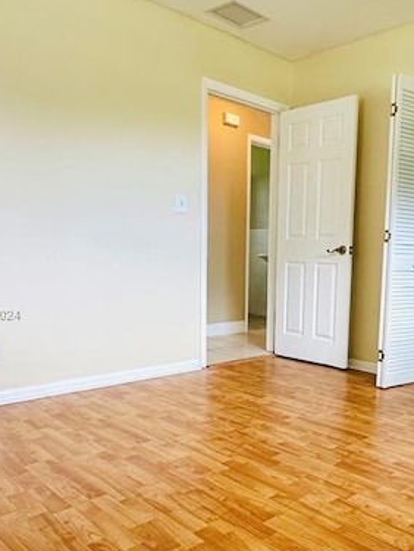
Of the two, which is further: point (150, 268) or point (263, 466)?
point (150, 268)

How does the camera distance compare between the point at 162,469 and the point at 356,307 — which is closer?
the point at 162,469

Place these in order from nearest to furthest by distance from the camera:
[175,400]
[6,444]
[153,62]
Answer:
[6,444], [175,400], [153,62]

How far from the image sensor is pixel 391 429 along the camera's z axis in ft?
7.70

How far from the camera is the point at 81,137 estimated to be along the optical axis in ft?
10.7

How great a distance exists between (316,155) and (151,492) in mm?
2987

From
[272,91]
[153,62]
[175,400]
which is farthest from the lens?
[272,91]

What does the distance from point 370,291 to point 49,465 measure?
2.61 metres

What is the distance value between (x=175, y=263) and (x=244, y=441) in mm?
1707

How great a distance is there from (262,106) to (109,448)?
308 centimetres

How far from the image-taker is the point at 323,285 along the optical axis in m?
3.83

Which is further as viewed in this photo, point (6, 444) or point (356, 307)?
point (356, 307)

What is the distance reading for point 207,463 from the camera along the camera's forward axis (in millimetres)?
2054

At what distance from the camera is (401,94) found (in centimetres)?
312

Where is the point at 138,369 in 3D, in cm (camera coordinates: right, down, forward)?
(-44, 70, 353)

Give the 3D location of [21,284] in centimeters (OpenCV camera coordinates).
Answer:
(-104, 8, 308)

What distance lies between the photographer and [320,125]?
3886 millimetres

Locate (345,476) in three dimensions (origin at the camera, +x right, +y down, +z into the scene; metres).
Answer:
(0.59, 0.85, 1.85)

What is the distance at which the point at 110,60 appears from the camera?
3379 millimetres

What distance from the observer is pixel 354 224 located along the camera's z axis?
3.78m

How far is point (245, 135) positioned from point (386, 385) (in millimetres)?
3456

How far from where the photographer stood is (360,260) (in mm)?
3775

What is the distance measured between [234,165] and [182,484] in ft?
13.6
